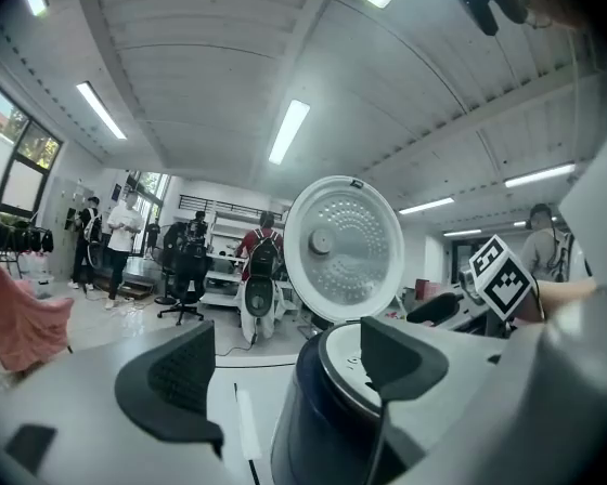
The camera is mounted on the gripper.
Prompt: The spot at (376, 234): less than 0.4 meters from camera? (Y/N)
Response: Y

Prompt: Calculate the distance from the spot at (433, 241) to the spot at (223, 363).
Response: 6.1 meters

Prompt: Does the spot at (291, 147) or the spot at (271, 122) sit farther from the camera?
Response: the spot at (291, 147)

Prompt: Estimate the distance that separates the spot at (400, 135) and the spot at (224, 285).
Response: 4.5 meters

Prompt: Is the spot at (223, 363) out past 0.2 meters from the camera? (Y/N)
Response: Y

